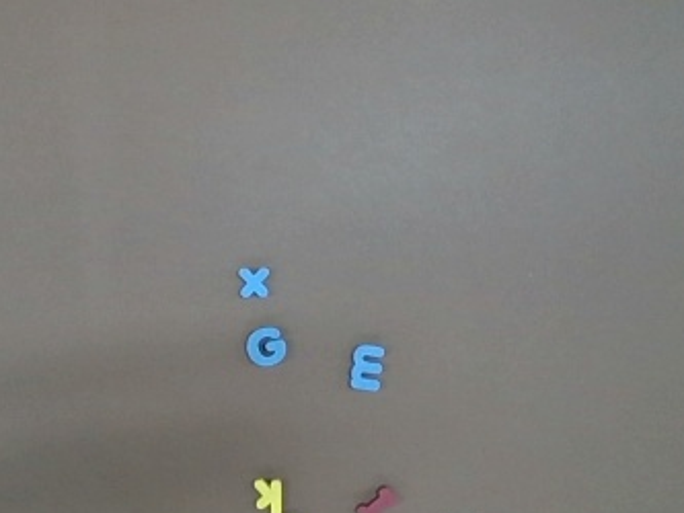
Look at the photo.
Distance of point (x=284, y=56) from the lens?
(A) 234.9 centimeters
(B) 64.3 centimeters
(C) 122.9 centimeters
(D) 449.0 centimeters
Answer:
B
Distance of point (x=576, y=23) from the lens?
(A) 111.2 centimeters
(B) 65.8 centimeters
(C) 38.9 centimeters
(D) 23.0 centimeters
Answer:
B
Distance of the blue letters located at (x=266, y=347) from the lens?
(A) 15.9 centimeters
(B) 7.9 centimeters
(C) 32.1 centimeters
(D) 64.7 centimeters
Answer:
D
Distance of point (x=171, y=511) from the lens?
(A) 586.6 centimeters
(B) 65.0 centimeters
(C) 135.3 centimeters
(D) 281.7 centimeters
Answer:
B
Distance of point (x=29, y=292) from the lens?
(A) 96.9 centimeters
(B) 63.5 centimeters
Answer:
B
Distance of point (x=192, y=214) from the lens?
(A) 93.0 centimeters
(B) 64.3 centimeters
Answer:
B
